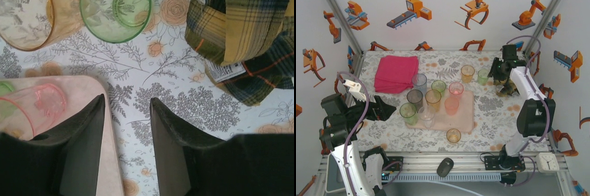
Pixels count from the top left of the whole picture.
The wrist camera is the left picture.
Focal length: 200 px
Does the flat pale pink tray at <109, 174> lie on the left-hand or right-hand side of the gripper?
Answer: left
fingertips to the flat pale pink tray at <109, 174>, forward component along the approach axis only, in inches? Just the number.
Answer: 0.5
